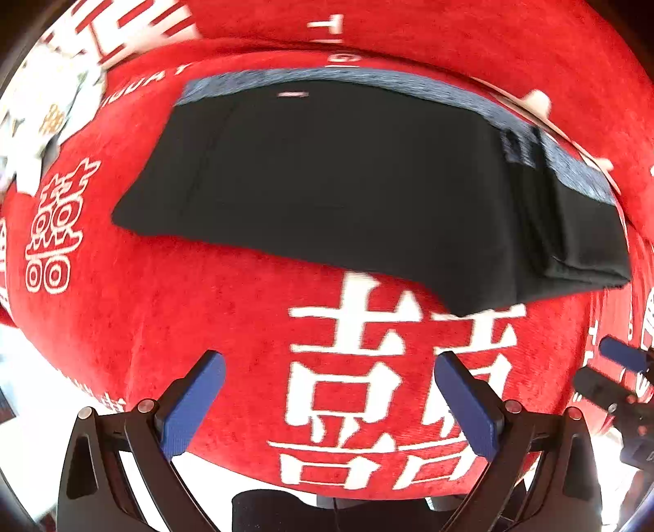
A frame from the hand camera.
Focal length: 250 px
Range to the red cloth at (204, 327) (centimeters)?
20.2
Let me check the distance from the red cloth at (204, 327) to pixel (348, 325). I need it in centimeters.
12.6
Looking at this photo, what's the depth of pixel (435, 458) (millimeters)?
195
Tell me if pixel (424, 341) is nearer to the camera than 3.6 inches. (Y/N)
N
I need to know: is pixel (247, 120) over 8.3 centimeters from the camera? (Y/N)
Y
